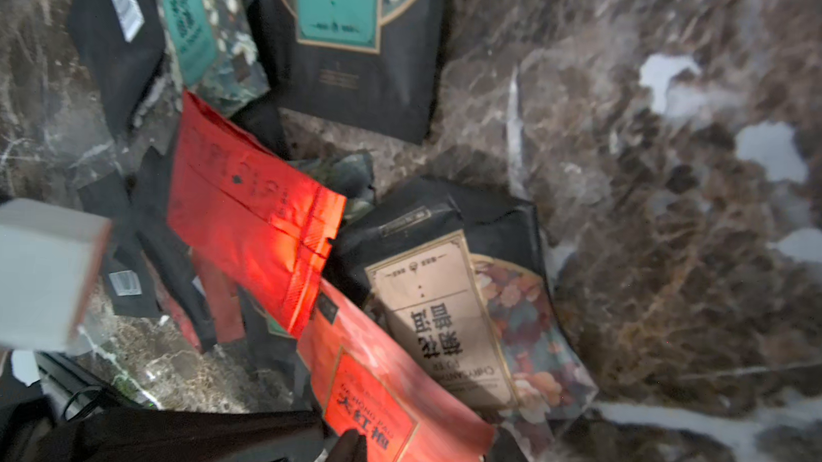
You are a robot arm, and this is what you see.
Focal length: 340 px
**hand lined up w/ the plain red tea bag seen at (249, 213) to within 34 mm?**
nope

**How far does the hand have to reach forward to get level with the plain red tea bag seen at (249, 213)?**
49 mm

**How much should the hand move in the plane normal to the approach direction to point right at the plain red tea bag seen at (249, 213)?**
left by 62 mm and up by 43 mm

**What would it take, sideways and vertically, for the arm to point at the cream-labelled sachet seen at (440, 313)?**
right by 5 mm and up by 25 mm

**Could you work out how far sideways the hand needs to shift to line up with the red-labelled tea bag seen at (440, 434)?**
right by 5 mm

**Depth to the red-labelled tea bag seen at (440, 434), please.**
103 mm

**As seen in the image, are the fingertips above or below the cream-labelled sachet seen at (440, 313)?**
below

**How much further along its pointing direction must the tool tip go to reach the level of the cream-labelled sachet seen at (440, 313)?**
20 mm

